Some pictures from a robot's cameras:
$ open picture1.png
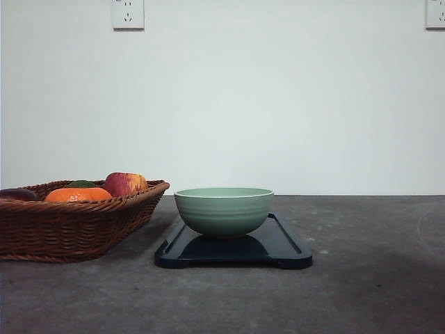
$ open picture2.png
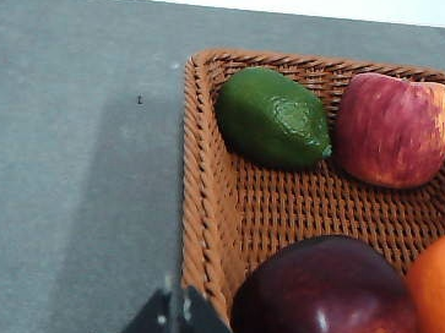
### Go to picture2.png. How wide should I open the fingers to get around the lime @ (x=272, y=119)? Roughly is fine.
roughly 6 cm

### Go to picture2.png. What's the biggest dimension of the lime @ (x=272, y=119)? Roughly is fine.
About 8 cm.

